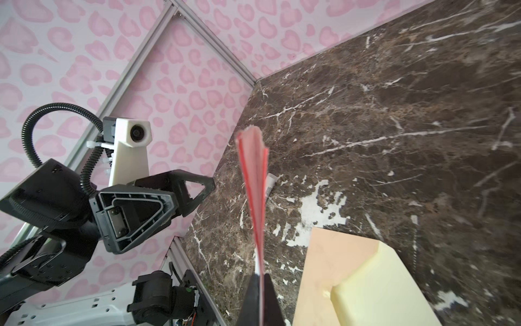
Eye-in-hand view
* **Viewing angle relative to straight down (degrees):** 55 deg
